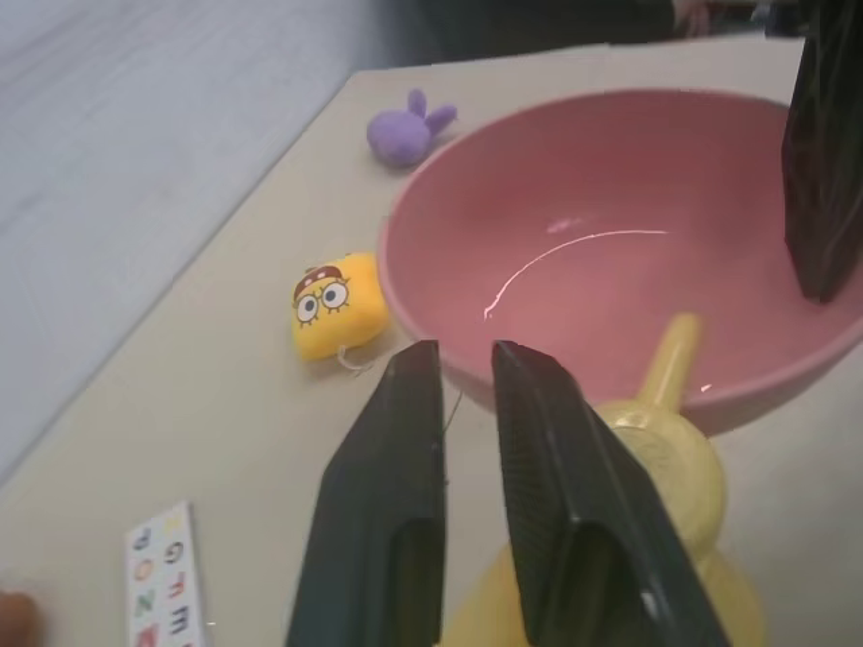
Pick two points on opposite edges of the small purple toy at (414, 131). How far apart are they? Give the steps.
Actual size ≈ 5.9 cm
Edge pixels: (387, 110), (431, 144)
Size in pixels = sqrt((431 - 387)^2 + (144 - 110)^2) = 56 px
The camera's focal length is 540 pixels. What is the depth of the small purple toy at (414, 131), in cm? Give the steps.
Depth = focal length * actual size / size in pixels = 540 * 5.9 / 56 = 56.9 cm
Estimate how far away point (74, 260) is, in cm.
50.1
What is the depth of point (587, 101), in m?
0.20
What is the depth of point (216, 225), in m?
0.62
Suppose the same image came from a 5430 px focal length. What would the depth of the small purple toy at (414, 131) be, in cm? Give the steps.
Depth = focal length * actual size / size in pixels = 5430 * 5.9 / 56 = 572.1 cm
